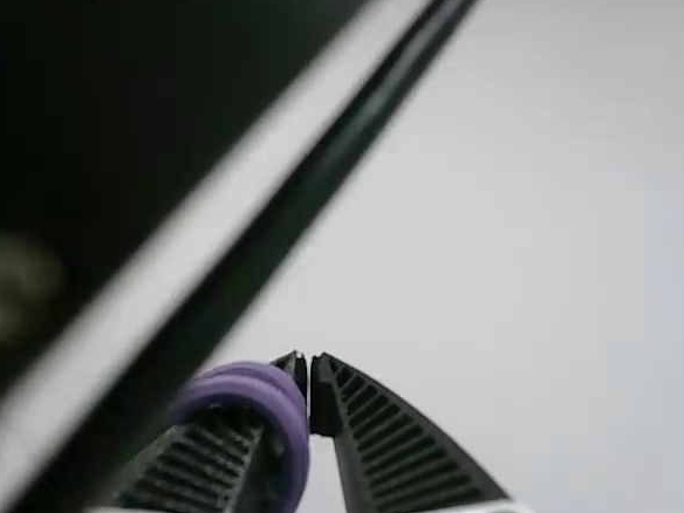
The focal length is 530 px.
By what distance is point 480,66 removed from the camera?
54.0cm

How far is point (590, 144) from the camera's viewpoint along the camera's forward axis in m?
0.47

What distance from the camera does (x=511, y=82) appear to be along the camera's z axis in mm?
522

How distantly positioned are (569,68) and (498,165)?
0.15 m

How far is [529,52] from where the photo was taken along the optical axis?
1.784 ft

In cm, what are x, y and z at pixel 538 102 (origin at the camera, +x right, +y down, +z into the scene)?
(18.4, -14.5, 50.3)

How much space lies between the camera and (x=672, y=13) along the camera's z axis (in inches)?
22.07

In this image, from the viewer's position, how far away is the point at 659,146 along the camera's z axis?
462mm

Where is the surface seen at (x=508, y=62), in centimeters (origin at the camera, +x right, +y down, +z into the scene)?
(16.8, -19.5, 53.9)

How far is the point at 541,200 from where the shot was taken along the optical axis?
44.1cm

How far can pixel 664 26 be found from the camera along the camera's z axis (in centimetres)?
55.0

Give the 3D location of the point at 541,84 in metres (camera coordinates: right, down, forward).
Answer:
(0.192, -0.165, 0.516)

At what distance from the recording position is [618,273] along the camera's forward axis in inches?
15.68

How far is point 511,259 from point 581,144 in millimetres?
140
